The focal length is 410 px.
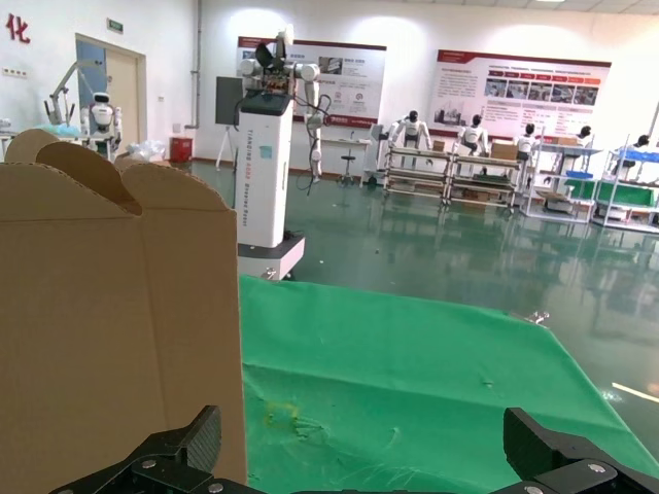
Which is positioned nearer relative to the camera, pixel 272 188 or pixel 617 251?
pixel 272 188

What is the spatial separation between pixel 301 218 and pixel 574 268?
2788mm

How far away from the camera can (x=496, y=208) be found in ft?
18.872

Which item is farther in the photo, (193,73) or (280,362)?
(193,73)

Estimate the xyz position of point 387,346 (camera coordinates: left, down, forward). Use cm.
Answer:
(-8.5, 14.7, 61.4)

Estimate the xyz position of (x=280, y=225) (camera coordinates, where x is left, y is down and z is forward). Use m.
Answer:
(0.310, -0.143, 2.455)

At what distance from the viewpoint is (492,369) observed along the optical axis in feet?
1.889

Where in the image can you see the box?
(114, 329)

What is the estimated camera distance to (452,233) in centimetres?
451.0

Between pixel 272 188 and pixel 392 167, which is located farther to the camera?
pixel 392 167

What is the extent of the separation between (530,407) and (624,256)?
4.791 m

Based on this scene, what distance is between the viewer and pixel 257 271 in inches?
88.61

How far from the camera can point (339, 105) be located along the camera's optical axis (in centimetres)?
653.2

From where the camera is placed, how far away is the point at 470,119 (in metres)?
6.201

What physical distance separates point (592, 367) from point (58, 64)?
670.1cm

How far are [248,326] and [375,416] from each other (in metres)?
0.254

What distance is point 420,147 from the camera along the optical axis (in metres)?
6.106

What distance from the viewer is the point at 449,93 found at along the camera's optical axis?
617.2 cm
